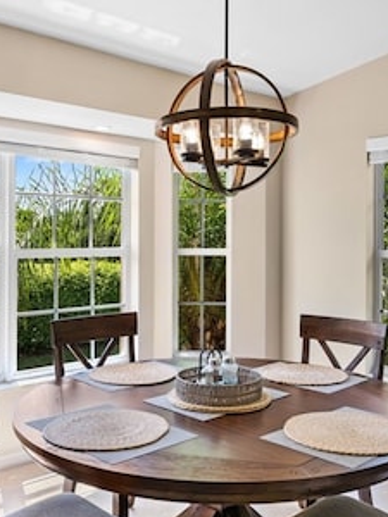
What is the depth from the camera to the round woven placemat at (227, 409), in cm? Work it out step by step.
Edge pixels: (170, 401), (272, 401)
Actual size parallel to the image plane ≈ 36.3 cm
Apparent size = 272 − 170 = 102 px
Focal length ≈ 570 px
Distance from the camera = focal length × actual size / apparent size = 570 × 36.3 / 102 = 202.9 cm
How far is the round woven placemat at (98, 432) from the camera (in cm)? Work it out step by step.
Edge pixels: (42, 429), (168, 429)
Actual size parallel to the image plane ≈ 39.4 cm
Apparent size = 168 − 42 = 126 px
Distance from the camera = focal length × actual size / apparent size = 570 × 39.4 / 126 = 178.2 cm
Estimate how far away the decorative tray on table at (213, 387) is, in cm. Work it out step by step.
Edge pixels: (173, 387), (263, 387)
Actual size parallel to the image plane ≈ 32.1 cm
Apparent size = 263 − 173 = 90 px
Distance from the camera = focal length × actual size / apparent size = 570 × 32.1 / 90 = 203.3 cm
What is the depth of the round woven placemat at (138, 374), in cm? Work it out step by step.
Edge pixels: (89, 376), (178, 372)
Actual size parallel to the image plane ≈ 38.8 cm
Apparent size = √((178 − 89)² + (376 − 372)²) = 89 px
Distance from the camera = focal length × actual size / apparent size = 570 × 38.8 / 89 = 248.5 cm
